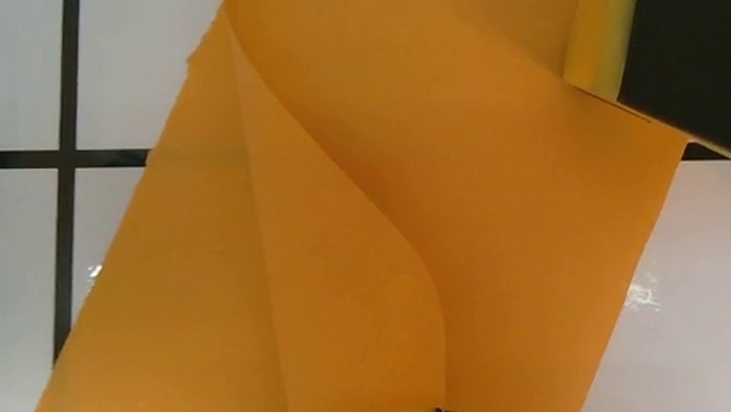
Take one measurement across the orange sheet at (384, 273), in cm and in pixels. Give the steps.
Actual span ≈ 10.4 cm
Edge pixels: (148, 168), (595, 368)
Span in pixels = sqrt((595 - 148)^2 + (368 - 168)^2) = 490 px
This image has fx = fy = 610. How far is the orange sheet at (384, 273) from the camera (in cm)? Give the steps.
Depth = focal length * actual span / span in pixels = 610 * 10.4 / 490 = 12.9 cm
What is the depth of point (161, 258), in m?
0.127
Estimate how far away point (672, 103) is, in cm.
7.9
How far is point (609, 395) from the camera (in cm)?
12.7
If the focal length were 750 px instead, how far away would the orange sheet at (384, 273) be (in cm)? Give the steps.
Depth = focal length * actual span / span in pixels = 750 * 10.4 / 490 = 15.9 cm
